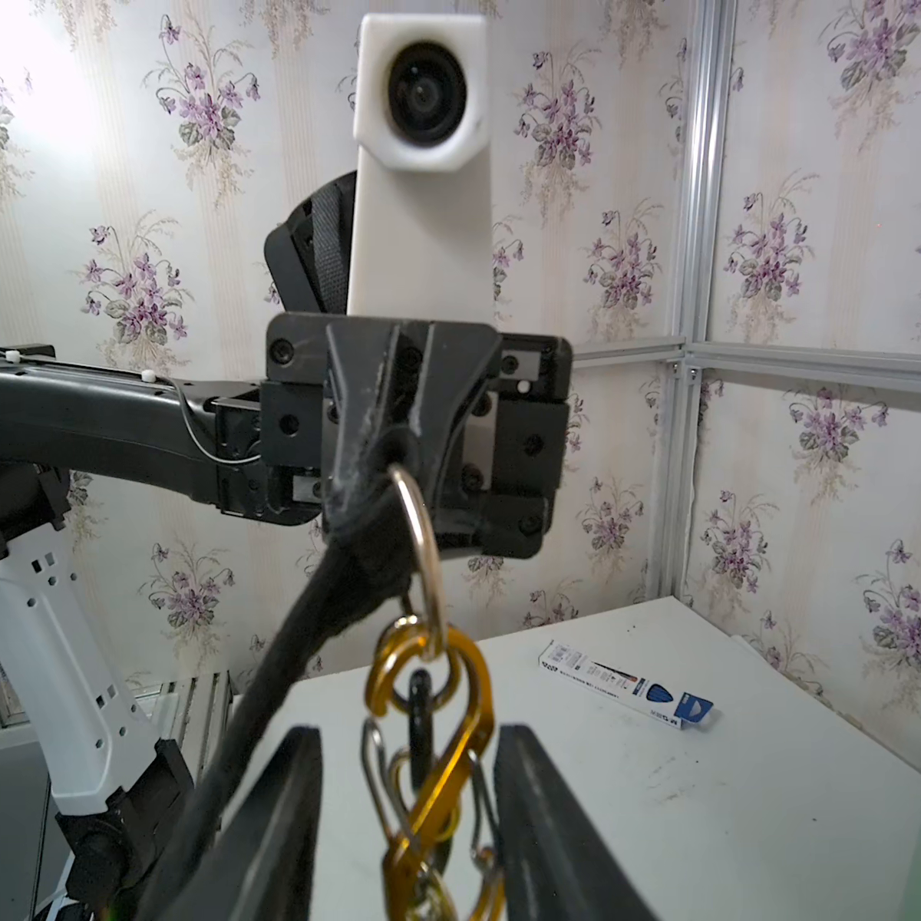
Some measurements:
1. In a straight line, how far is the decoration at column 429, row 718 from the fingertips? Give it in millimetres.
approximately 8 millimetres
